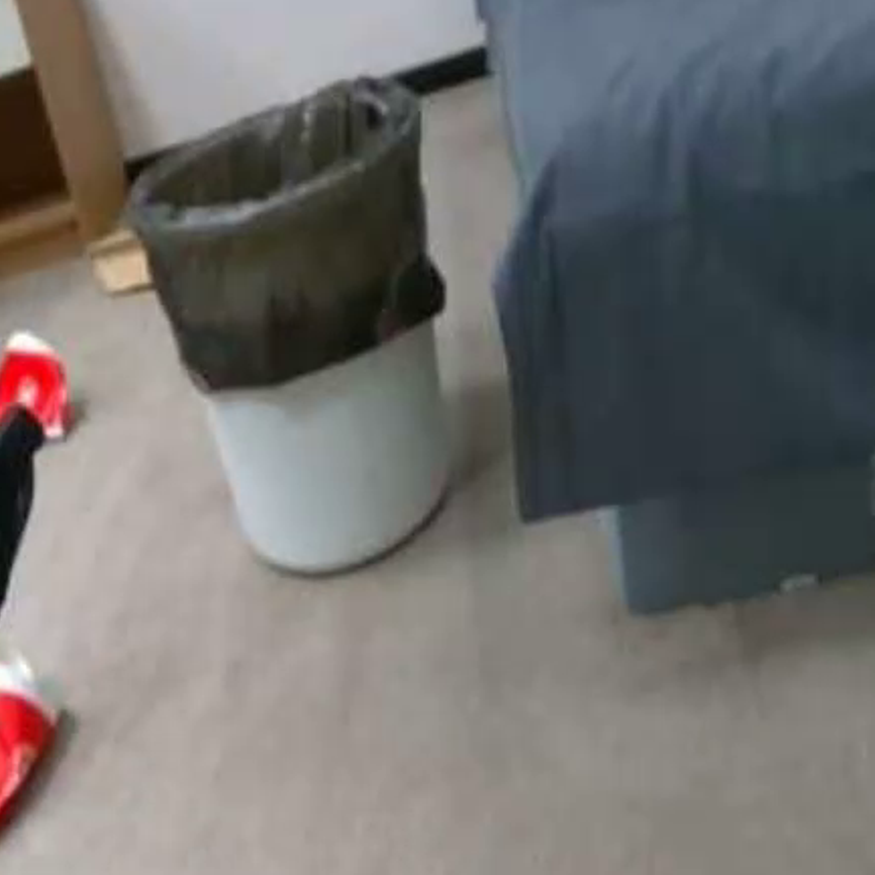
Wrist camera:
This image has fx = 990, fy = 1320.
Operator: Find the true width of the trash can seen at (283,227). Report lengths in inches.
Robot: Close to 8.3 in.
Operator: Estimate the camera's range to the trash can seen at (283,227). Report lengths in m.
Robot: About 0.727 m from the camera.
